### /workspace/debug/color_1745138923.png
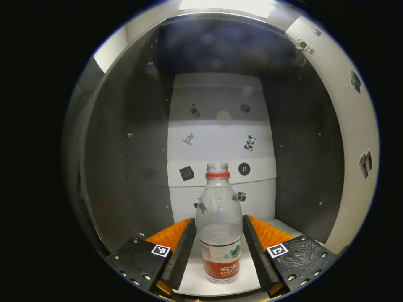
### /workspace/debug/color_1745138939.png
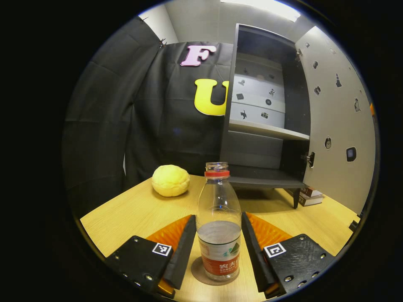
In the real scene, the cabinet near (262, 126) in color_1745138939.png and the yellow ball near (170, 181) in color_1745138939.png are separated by 38.0 cm, point to point.
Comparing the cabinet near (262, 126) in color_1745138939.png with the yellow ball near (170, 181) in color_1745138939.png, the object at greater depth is the yellow ball.
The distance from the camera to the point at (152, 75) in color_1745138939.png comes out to 88.8 cm.
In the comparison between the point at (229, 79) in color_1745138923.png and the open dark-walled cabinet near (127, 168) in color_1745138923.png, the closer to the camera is the open dark-walled cabinet near (127, 168) in color_1745138923.png.
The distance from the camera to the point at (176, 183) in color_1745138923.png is 36.0 cm.
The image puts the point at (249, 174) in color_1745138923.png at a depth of 36.9 cm.
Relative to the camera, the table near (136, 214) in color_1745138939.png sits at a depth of 35.1 cm.
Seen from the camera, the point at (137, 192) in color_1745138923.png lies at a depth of 17.1 cm.
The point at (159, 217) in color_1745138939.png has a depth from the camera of 35.5 cm.
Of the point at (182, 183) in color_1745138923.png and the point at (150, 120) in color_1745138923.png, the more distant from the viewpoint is the point at (182, 183) in color_1745138923.png.
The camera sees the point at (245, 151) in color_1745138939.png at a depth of 66.3 cm.
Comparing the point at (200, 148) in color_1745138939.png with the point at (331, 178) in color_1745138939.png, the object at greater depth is the point at (200, 148) in color_1745138939.png.
